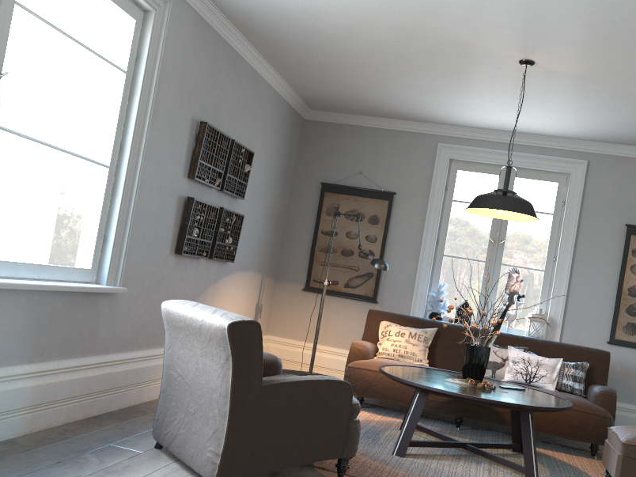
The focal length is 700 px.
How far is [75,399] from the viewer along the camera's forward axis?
13.0 feet

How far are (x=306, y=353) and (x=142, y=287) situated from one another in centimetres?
286

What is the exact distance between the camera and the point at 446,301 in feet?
22.4

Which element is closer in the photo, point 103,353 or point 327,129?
point 103,353

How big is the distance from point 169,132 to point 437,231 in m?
3.22

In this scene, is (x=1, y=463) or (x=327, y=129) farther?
(x=327, y=129)

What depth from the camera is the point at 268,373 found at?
3.95m

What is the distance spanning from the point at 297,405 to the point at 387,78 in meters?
3.32

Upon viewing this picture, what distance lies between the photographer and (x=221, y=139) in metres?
5.27

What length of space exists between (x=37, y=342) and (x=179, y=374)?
29.6 inches

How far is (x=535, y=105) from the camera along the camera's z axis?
5.81 metres

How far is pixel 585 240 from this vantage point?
261 inches

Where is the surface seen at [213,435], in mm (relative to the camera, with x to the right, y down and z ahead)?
(-473, 897, 3185)

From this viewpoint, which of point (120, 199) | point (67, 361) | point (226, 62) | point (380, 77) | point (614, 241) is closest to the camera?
point (67, 361)

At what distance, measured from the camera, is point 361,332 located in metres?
7.06

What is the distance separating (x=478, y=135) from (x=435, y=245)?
1168 mm

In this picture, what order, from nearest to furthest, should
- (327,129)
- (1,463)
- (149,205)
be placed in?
(1,463) → (149,205) → (327,129)

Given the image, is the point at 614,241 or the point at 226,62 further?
the point at 614,241

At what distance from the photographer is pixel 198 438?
10.8 feet

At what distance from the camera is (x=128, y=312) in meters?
4.47

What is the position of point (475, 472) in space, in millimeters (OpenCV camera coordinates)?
(965, 1432, 4231)

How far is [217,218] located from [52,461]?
2612mm

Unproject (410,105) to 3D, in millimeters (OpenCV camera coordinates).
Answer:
(853, -1227, 6494)
